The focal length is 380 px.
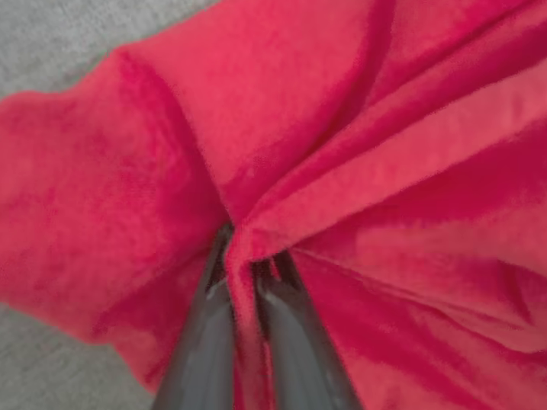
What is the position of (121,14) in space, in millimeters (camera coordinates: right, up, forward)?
(-36, 45, 84)

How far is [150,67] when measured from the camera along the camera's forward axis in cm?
8.2

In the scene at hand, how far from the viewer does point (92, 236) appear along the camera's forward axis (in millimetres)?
88

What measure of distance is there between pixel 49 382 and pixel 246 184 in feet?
0.21

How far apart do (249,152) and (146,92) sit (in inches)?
1.11

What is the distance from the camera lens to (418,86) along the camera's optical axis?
0.319 ft

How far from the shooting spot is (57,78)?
8.1 centimetres

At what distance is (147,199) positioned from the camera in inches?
3.57

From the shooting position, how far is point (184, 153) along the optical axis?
9.1cm

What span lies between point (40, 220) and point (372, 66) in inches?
3.61

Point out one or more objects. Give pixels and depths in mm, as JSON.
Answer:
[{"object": "garment", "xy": [413, 103], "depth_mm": 97}]

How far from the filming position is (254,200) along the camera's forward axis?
0.311ft

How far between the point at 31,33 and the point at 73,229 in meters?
0.05

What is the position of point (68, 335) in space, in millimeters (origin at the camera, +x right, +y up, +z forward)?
(-48, -31, 87)

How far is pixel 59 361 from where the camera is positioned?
8.6cm
